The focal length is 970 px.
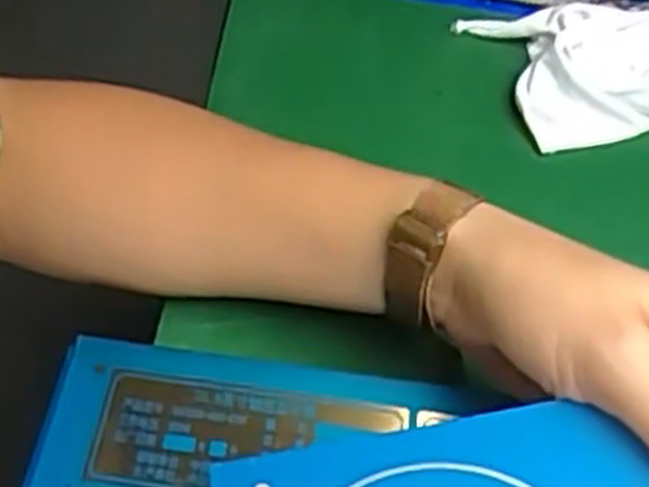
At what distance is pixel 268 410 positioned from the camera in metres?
0.322

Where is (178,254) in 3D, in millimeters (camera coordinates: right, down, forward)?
(-52, 4, 350)

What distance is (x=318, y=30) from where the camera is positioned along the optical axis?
1.631 ft

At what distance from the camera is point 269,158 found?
34.0 cm

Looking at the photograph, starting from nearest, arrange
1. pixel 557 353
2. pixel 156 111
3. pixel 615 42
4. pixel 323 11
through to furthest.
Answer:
pixel 557 353 < pixel 156 111 < pixel 615 42 < pixel 323 11

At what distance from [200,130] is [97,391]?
3.94 inches

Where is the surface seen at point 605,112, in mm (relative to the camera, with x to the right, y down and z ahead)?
(125, -59, 431)

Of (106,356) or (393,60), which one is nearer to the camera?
(106,356)

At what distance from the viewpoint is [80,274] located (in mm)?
364

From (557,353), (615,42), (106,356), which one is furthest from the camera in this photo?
(615,42)

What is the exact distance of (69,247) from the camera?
0.359 m

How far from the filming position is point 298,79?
0.541m

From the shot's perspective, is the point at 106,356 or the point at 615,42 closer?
the point at 106,356

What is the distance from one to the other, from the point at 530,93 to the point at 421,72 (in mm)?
87

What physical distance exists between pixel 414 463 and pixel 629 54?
0.242m

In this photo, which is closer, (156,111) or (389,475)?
(389,475)

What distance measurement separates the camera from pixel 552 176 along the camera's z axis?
43.2 centimetres

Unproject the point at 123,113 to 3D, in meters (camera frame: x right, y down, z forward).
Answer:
(-0.076, -0.049, 0.363)

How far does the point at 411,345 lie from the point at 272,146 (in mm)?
86

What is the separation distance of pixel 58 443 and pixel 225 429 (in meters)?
0.052

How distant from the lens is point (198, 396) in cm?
32.1

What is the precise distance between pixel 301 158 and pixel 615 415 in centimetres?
13.3

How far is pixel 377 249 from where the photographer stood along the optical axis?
320mm
